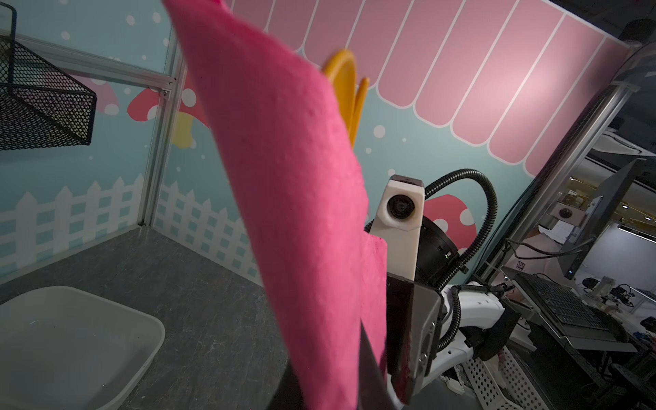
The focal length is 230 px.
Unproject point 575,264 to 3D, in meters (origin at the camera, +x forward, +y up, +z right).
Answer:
(0.431, -0.119, 0.458)

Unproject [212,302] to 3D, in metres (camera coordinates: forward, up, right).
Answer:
(0.608, -0.261, -0.319)

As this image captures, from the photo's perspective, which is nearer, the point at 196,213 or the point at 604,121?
the point at 604,121

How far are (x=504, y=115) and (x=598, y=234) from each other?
0.301 m

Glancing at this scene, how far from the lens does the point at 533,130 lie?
1.860 feet

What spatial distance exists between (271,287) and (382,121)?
60.3 cm

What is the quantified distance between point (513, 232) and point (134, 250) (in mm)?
1034

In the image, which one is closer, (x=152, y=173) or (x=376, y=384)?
(x=376, y=384)

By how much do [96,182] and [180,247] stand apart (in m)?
0.259

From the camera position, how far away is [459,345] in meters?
0.432

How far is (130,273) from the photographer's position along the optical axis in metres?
0.579

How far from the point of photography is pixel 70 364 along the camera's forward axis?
394mm

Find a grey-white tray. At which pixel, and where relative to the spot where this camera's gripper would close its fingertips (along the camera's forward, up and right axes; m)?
(71, 337), offset (0.330, -0.191, -0.482)

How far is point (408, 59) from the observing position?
56.2 centimetres

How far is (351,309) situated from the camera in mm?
62

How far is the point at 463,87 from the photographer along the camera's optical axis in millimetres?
561

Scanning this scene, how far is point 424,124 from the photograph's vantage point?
0.592 m

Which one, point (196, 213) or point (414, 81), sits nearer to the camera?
point (414, 81)
